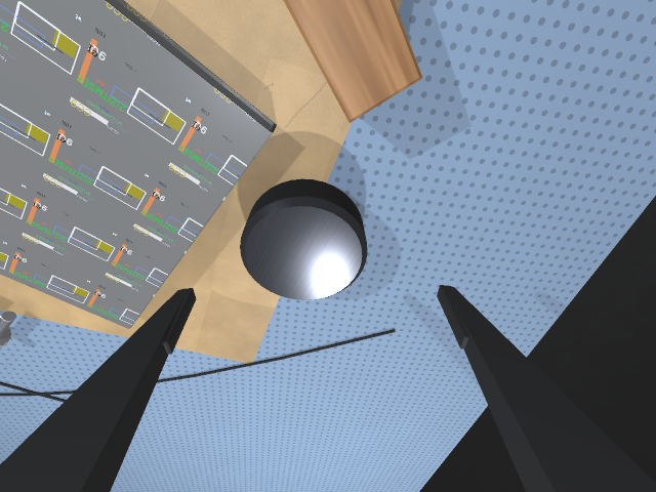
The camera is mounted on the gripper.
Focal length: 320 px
Q1. What is the distance between the can at (303, 240) and the book at (109, 152), measured point to point (meters)? Just the number.
A1. 0.124

Q2. Please tell me the depth of the can at (303, 240) as seen from the camera. In meters, please. Just the number.
A2. 0.200

Q3. Compare the depth of the book at (109, 152) and the spot at (73, 31). Which is farther?
A3. book at (109, 152)

Q4. If you measured straight from the spot at (488, 174) to the spot at (299, 358) with a ruler, what would you get (meters)? Just the number.
A4. 0.242

